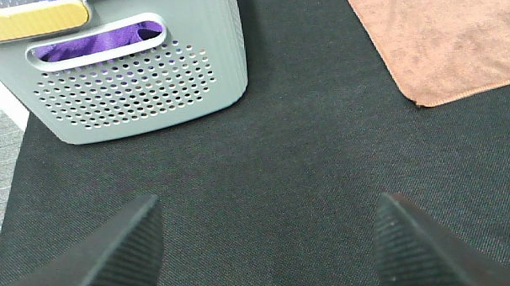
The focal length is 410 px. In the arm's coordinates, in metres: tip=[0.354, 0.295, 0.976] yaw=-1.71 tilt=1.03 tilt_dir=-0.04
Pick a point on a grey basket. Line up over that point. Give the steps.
Grey basket: pixel (144, 83)
Spot straight below the gripper: below the image
Gap right in the image ≈ -0.143 m
Gap up in the image ≈ 0.220 m
Image right, in the arm's axes = (cos(yaw), sin(yaw)) = (cos(-1.71), sin(-1.71)) = (-0.139, -0.990)
Image up, in the arm's axes = (-sin(yaw), cos(yaw)) = (0.990, -0.139)
Move = gap right * image right + gap up * image up = -0.143 * (-0.139, -0.990) + 0.220 * (0.990, -0.139) = (0.238, 0.111) m
Target = tip + move = (0.354, 0.295) + (0.238, 0.111) = (0.592, 0.406) m
Length of the move = sqrt(0.238^2 + 0.111^2) = 0.263 m
Lined up before moving (within 0.02 m)? 0.263 >= 0.02, so no
